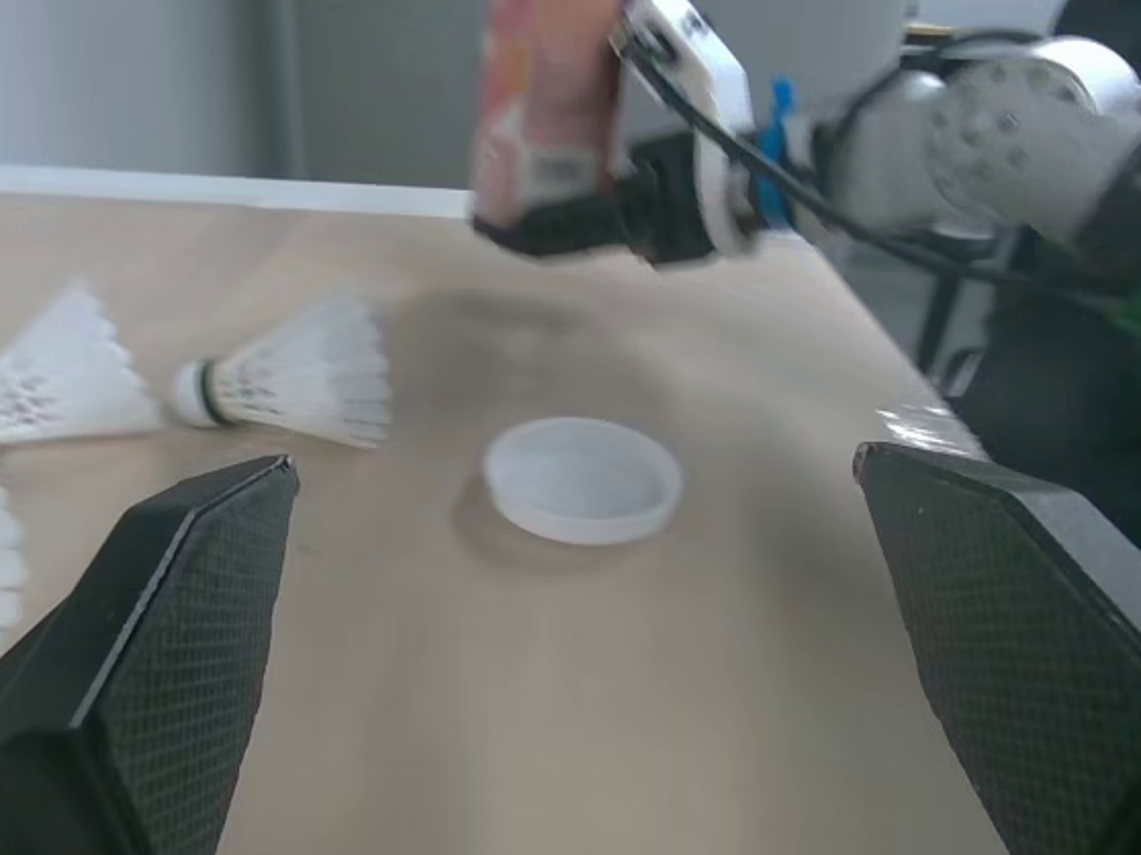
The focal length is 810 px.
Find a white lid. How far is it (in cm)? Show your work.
Position in the image: (577, 481)
Edge pixels: (486, 474), (682, 489)
Span in pixels = sqrt((682 - 486)^2 + (489 - 474)^2) = 197 px
Actual span: about 7.3 cm
Distance from the camera = focal length * actual span / span in pixels = 810 * 7.3 / 197 = 30.0 cm
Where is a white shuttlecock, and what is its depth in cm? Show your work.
Position in the image: (313, 379)
Edge pixels: (180, 372), (387, 372)
Span in pixels = 387 - 180 = 207 px
Actual span: about 7.7 cm
Distance from the camera = focal length * actual span / span in pixels = 810 * 7.7 / 207 = 30.1 cm
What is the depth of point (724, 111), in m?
0.344
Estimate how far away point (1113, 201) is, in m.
0.267
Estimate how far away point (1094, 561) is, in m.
0.065
